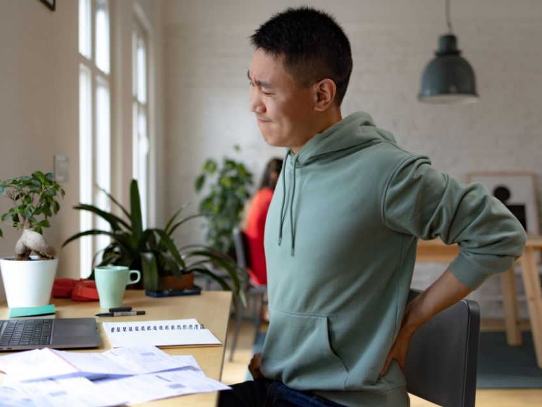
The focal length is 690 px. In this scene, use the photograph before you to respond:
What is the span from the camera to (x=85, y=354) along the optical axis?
1241mm

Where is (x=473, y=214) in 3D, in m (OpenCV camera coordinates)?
(0.38, 0.02, 1.28)

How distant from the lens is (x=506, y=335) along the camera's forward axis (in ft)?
17.1

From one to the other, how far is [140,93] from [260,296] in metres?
1.75

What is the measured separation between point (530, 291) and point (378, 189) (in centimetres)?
328

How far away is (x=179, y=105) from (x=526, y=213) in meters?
3.13

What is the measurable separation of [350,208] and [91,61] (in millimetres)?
2368

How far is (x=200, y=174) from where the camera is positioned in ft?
19.8

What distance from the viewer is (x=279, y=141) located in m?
1.49

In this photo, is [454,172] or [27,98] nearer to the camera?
[27,98]

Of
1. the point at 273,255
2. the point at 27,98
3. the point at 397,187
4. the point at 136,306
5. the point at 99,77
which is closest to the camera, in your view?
the point at 397,187

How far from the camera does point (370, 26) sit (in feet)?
19.5

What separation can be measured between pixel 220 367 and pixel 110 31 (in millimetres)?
2995

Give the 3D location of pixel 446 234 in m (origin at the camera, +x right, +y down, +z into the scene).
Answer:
(0.34, 0.06, 1.30)

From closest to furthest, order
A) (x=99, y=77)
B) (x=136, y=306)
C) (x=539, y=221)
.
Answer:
(x=136, y=306) < (x=99, y=77) < (x=539, y=221)

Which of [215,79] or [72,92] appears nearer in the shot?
[72,92]

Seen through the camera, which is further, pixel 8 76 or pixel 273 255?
pixel 8 76

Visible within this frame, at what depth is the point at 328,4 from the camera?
5.98 metres

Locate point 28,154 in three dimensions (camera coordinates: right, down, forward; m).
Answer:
(-0.79, -0.16, 2.27)

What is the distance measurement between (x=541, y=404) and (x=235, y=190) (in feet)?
9.94

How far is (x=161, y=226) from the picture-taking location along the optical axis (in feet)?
19.2

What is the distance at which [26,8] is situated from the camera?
2260 millimetres

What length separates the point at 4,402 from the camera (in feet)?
3.14
